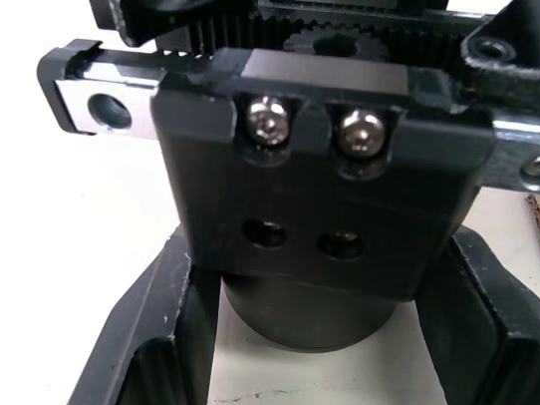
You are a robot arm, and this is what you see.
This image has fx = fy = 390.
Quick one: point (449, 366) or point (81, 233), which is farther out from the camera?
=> point (81, 233)
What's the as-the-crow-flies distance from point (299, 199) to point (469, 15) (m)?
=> 0.04 metres
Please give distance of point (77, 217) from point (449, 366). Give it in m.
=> 0.10 metres
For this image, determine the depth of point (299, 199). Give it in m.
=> 0.05 metres
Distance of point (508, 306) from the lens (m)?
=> 0.06 metres
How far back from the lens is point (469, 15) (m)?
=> 0.06 metres
